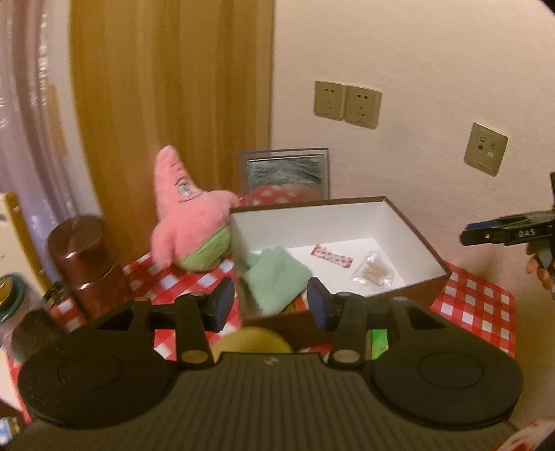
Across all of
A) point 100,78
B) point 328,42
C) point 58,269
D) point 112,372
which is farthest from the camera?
point 328,42

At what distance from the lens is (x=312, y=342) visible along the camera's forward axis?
0.359 m

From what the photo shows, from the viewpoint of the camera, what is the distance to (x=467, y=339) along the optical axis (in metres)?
0.053

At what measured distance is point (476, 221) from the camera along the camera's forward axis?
446 millimetres

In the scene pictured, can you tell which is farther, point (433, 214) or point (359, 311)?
point (433, 214)

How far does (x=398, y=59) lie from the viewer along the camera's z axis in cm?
41.8

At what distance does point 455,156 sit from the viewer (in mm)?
430

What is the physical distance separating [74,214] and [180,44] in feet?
3.443

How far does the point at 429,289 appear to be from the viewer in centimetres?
34.8

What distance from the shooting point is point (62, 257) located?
260 mm

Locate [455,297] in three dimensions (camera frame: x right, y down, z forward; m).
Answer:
(0.397, 0.166, 0.436)

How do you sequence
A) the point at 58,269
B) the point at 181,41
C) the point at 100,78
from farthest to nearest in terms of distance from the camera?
1. the point at 181,41
2. the point at 100,78
3. the point at 58,269

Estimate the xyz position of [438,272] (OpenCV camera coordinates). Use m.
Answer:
(0.289, 0.090, 0.374)

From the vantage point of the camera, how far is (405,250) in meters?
0.472

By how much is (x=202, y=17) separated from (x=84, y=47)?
0.825 feet

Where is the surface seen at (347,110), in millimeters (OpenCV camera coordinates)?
(178, -256, 550)

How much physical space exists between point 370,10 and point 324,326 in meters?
0.612

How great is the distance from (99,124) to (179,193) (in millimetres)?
204

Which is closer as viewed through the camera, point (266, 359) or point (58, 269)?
point (266, 359)

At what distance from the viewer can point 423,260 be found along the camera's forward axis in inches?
16.37

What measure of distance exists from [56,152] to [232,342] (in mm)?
1176

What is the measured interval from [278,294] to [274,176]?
0.938ft

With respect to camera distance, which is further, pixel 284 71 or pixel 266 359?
pixel 284 71
